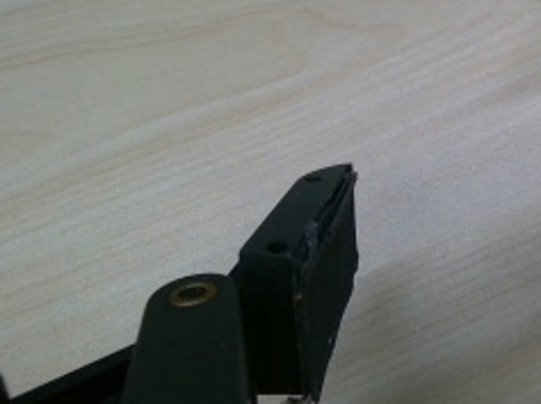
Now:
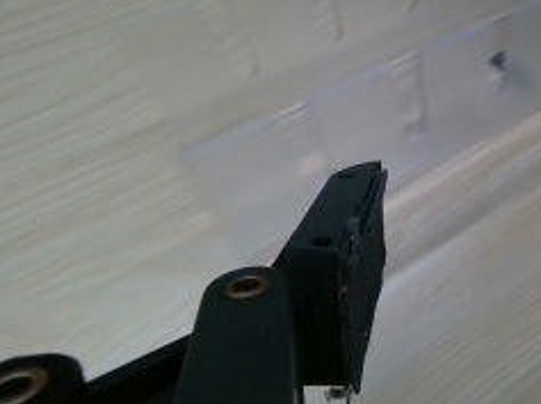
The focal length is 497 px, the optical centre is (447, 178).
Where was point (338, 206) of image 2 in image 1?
on the gripper
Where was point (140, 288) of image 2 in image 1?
[427, 0]
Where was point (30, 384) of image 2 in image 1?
on the gripper
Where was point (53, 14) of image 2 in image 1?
out of view
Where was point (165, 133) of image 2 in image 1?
out of view
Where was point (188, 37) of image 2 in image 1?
out of view
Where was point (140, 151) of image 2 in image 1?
out of view
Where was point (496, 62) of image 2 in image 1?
out of view
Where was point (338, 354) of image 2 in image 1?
on the gripper
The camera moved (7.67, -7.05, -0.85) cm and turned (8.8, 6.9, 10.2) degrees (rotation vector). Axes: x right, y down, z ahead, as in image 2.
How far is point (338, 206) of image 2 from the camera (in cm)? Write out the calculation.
Match in image 1: it moves with the camera, so can't triangulate
Depth by eye ≈ 8.5 cm
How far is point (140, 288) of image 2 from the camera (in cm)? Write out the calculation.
Match in image 1: (427, 0)
Lens distortion: small
Without the rotation = (427, 0) rotated by (-8.8, -6.9, -10.2) degrees = (345, 91)
Shift in x = 345 - 140 = 205 px
Pixels from centre = 345 - 447 = -102 px
Depth = (focal length × move right - pixels from centre × move ahead) / shift = (497 × 7.67 - (-102) × (-0.85)) / 205 = (3811.99 - 86.7) / 205 = 3725.29 / 205 = 18.2 cm
